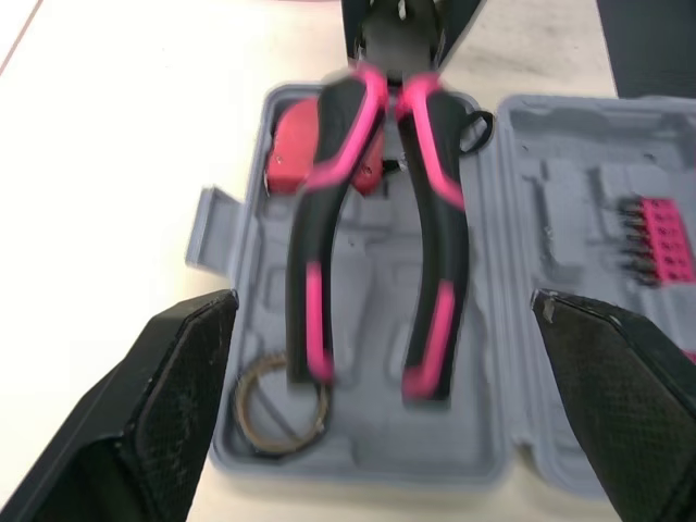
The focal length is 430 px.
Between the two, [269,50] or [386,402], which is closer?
[386,402]

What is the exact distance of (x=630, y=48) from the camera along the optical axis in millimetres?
269

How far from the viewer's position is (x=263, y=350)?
182 mm

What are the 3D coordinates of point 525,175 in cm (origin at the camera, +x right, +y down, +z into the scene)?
(8.9, -4.3, 21.8)

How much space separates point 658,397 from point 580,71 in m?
0.26

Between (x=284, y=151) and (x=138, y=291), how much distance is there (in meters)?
0.10

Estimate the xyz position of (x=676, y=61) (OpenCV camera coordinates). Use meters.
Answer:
(0.200, -0.122, 0.263)

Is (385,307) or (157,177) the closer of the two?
(385,307)

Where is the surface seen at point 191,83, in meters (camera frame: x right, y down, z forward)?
(-0.098, -0.108, 0.261)

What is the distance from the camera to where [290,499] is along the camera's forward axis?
16.9 centimetres

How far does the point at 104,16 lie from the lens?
288 mm

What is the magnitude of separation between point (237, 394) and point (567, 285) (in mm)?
153

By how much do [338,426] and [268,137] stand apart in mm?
144

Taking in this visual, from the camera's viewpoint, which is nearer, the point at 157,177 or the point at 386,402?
the point at 386,402

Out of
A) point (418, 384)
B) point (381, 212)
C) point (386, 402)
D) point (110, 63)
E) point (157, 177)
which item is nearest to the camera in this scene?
point (418, 384)

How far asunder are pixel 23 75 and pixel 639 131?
1.208ft

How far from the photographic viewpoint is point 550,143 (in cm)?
22.8

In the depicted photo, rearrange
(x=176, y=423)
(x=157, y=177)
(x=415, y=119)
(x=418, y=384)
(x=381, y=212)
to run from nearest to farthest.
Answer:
(x=176, y=423)
(x=418, y=384)
(x=415, y=119)
(x=381, y=212)
(x=157, y=177)

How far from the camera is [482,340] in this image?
18.1cm

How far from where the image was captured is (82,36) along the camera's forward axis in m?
0.28

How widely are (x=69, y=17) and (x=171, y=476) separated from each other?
341 millimetres

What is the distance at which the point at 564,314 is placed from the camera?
0.09 meters

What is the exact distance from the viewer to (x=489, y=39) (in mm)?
272
